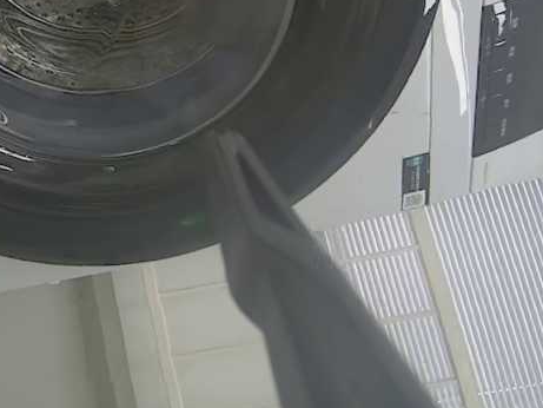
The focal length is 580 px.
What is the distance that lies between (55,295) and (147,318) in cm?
51.0

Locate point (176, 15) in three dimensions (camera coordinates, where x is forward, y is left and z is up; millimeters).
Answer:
(454, 75, 152)

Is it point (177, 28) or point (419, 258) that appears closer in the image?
point (177, 28)

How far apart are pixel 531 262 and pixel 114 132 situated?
1.804 metres

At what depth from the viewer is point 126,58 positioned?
0.474 meters

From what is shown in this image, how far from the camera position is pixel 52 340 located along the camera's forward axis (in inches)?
59.76

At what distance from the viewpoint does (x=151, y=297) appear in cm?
204.3

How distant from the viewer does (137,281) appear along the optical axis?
6.675 feet

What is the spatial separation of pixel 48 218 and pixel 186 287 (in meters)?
1.599

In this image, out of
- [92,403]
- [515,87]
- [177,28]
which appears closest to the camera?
[177,28]

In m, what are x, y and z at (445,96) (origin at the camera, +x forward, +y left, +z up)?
(0.546, -0.147, 0.095)

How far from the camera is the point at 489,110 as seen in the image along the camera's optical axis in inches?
22.54

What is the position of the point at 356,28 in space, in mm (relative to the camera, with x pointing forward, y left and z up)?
(435, -61, 127)

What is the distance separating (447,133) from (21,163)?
382mm

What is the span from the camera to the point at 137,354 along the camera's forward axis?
6.738ft

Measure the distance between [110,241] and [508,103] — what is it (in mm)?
377

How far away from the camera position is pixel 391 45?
0.442 meters

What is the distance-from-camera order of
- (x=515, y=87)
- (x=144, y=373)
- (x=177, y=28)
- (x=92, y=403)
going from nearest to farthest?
(x=177, y=28) < (x=515, y=87) < (x=92, y=403) < (x=144, y=373)

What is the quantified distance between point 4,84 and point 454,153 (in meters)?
0.419

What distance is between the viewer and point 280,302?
0.261 ft

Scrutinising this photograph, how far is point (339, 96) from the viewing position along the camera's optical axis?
0.466 meters

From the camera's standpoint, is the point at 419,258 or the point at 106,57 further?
the point at 419,258
